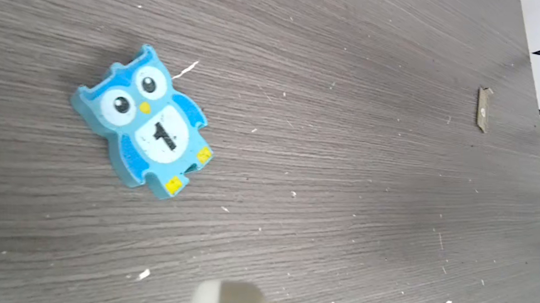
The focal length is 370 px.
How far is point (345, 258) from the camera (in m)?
0.297
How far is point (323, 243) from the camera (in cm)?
28.5
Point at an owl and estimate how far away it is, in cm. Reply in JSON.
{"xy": [149, 122], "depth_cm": 19.8}
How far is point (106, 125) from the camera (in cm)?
18.4
